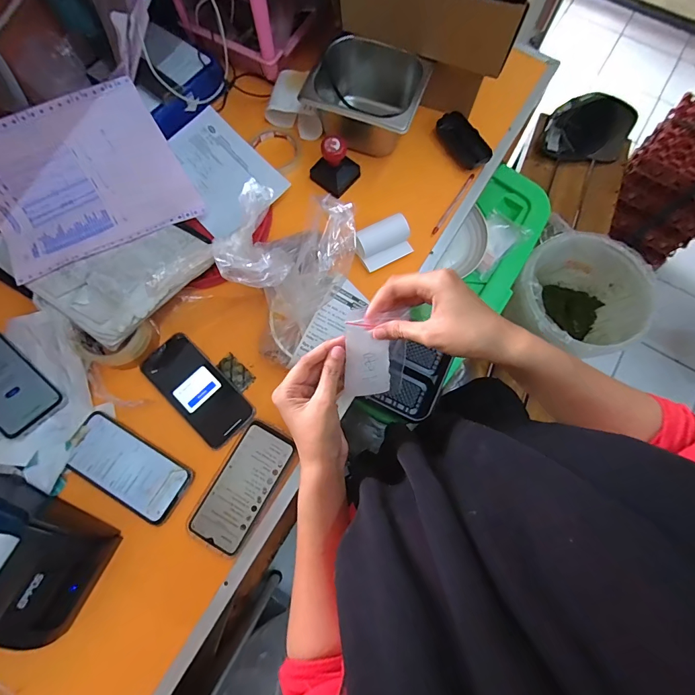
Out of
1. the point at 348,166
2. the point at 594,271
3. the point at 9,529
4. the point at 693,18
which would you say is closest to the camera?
the point at 9,529

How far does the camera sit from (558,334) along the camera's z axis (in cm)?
72.1

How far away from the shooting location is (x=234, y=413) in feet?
1.75

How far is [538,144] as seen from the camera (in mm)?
1156

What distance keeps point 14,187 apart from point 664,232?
1640 millimetres

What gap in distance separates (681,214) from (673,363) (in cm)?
64.4

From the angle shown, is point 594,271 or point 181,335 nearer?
point 181,335

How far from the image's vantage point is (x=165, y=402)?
21.01 inches

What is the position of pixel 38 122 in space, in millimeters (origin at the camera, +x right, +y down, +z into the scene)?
(-446, -325, 540)

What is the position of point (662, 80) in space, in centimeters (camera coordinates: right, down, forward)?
(154.2, -130.8, 183.1)

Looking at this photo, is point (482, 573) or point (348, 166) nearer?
point (482, 573)

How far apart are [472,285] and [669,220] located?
90.2 cm

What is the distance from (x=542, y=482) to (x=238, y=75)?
31.70 inches

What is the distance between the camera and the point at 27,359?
21.50 inches

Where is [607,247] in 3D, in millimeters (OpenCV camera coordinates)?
(547, -210, 785)

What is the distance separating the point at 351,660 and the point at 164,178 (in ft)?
2.19

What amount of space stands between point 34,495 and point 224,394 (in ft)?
0.86

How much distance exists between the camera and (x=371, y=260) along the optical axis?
1.906ft

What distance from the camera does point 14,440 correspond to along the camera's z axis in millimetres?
505

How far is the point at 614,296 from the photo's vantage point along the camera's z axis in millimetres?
832

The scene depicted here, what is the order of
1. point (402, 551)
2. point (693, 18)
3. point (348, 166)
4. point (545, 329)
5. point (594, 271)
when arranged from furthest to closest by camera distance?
point (693, 18) → point (594, 271) → point (545, 329) → point (348, 166) → point (402, 551)

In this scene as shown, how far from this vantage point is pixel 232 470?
505 mm

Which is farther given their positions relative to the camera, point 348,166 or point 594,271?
point 594,271
